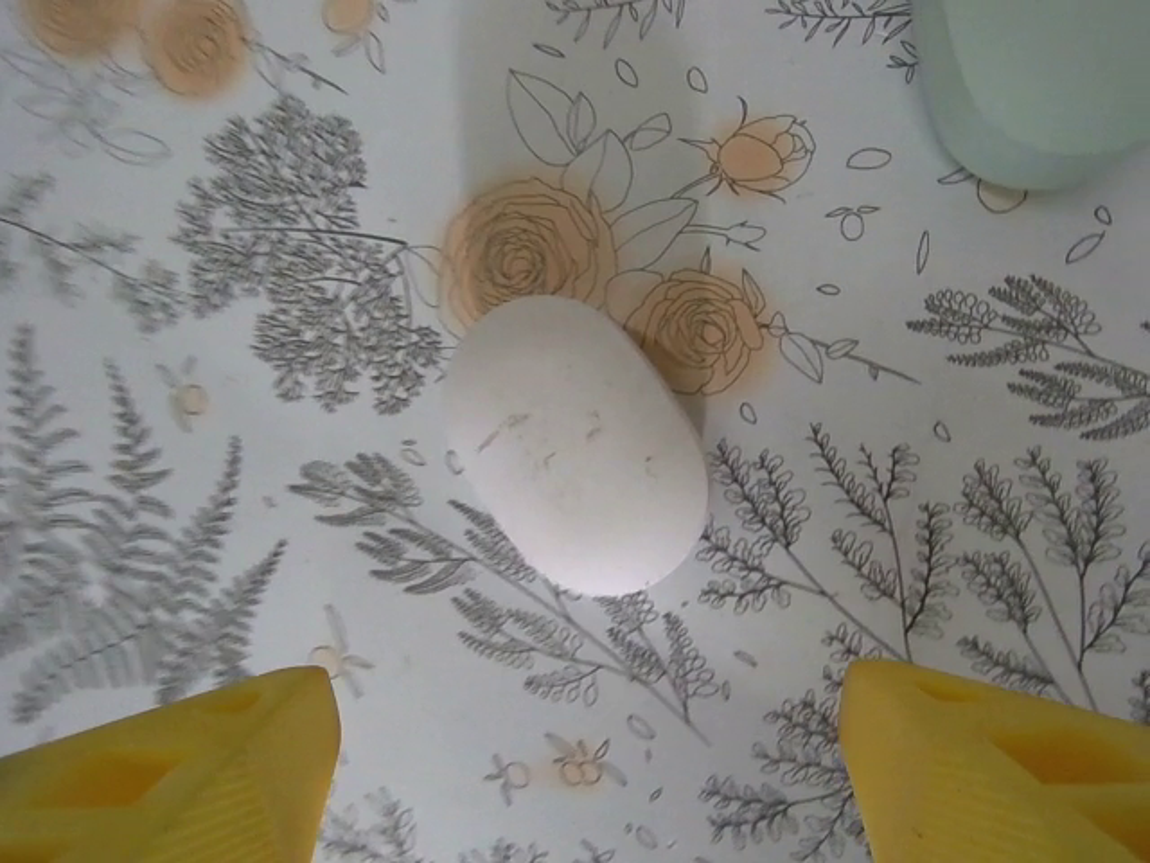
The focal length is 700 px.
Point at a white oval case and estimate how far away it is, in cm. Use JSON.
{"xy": [575, 473], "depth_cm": 12.6}
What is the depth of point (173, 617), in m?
0.176
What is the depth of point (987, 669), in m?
0.136
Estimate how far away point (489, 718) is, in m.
0.158
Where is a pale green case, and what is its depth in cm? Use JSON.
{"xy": [1035, 81], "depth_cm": 11.4}
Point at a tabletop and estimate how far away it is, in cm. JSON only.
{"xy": [234, 592], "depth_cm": 17.2}
